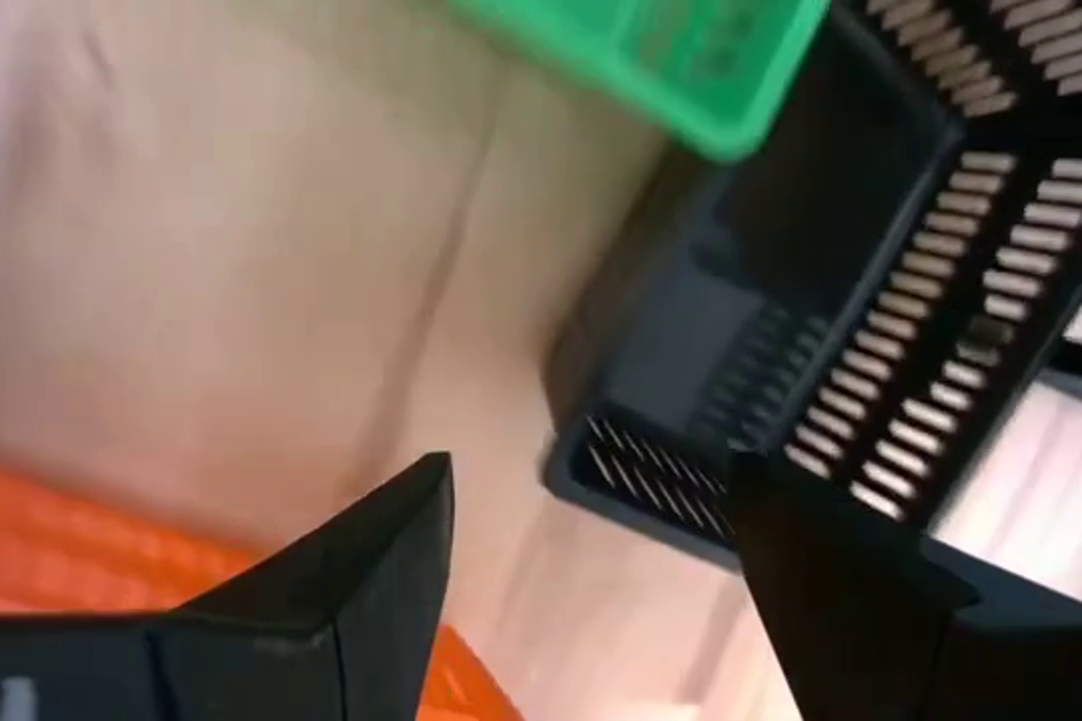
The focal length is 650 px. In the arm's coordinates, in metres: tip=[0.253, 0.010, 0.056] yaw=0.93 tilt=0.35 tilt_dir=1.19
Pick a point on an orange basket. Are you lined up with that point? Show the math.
Orange basket: at (15, 549)
Where the gripper would land: (487, 361)
Error right in the picture ~ -0.105 m
Error up in the picture ~ -0.026 m
Picture right, in the arm's axes = (cos(yaw), sin(yaw)) = (cos(0.93), sin(0.93)) = (0.598, 0.802)
Picture up, in the arm's axes = (-sin(yaw), cos(yaw)) = (-0.802, 0.598)
Move = error right * picture right + error up * picture up = -0.105 * (0.598, 0.802) + (-0.026) * (-0.802, 0.598) = (-0.042, -0.100) m
New position = tip + move = (0.253, 0.010) + (-0.042, -0.100) = (0.211, -0.090) m
Length of the move = sqrt((-0.042)**2 + (-0.100)**2) = 0.108 m
Lined up (within 0.02 m)? 0.108 >= 0.02, so no
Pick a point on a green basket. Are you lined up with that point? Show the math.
Green basket: at (700, 77)
Where the gripper would land: (487, 361)
Error right in the picture ~ 0.026 m
Error up in the picture ~ 0.066 m
Picture right, in the arm's axes = (cos(yaw), sin(yaw)) = (cos(0.93), sin(0.93)) = (0.598, 0.802)
Picture up, in the arm's axes = (-sin(yaw), cos(yaw)) = (-0.802, 0.598)
Move = error right * picture right + error up * picture up = 0.026 * (0.598, 0.802) + 0.066 * (-0.802, 0.598) = (-0.037, 0.060) m
New position = tip + move = (0.253, 0.010) + (-0.037, 0.060) = (0.216, 0.070) m
Length of the move = sqrt((-0.037)**2 + 0.060**2) = 0.070 m
Lined up (within 0.02 m)? 0.070 >= 0.02, so no
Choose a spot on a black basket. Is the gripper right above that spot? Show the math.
Black basket: at (844, 283)
Where the gripper would land: (487, 361)
Error right in the picture ~ 0.112 m
Error up in the picture ~ 0.017 m
Picture right, in the arm's axes = (cos(yaw), sin(yaw)) = (cos(0.93), sin(0.93)) = (0.598, 0.802)
Picture up, in the arm's axes = (-sin(yaw), cos(yaw)) = (-0.802, 0.598)
Move = error right * picture right + error up * picture up = 0.112 * (0.598, 0.802) + 0.017 * (-0.802, 0.598) = (0.053, 0.100) m
New position = tip + move = (0.253, 0.010) + (0.053, 0.100) = (0.306, 0.110) m
Length of the move = sqrt(0.053**2 + 0.100**2) = 0.113 m
Lined up (within 0.02 m)? 0.113 >= 0.02, so no
